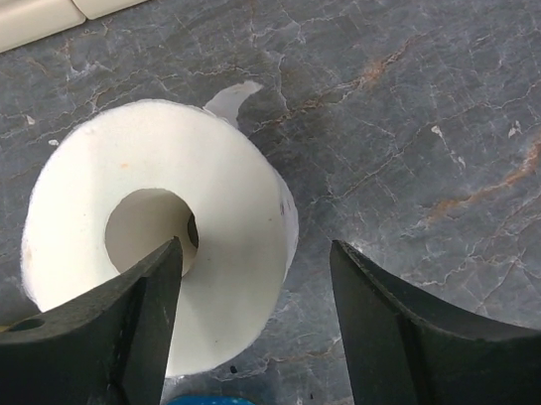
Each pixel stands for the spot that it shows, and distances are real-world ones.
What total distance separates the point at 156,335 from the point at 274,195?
6.4 centimetres

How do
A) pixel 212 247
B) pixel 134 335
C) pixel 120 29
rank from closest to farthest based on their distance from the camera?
pixel 134 335 < pixel 212 247 < pixel 120 29

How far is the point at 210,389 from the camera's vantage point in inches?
10.24

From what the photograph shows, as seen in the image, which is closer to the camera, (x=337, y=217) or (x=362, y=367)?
(x=362, y=367)

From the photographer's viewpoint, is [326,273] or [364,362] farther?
[326,273]

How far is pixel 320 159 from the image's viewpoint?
0.849 ft

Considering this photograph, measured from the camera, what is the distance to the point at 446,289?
0.816 feet

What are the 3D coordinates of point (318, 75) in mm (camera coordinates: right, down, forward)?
(32, -85, 261)

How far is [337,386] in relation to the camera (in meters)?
0.25

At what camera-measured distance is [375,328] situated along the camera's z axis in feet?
0.31

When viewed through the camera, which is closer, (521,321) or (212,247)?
(212,247)

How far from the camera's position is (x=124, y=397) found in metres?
0.09

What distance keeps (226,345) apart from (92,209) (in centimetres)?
7.5

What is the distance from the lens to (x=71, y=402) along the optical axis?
0.06m

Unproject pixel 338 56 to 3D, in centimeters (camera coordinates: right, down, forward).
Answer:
(4.5, -9.9, 26.0)

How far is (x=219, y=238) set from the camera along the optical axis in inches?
5.83

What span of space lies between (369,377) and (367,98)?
197 millimetres

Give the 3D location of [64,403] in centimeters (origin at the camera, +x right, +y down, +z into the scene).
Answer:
(-3.3, 3.2, 6.1)

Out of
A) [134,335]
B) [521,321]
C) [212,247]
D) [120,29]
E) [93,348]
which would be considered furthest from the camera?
[120,29]

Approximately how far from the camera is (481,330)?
0.07 metres

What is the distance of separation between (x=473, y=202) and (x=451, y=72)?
3.35 inches

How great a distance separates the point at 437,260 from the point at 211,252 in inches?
6.49

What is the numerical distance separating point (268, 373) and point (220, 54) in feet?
0.72
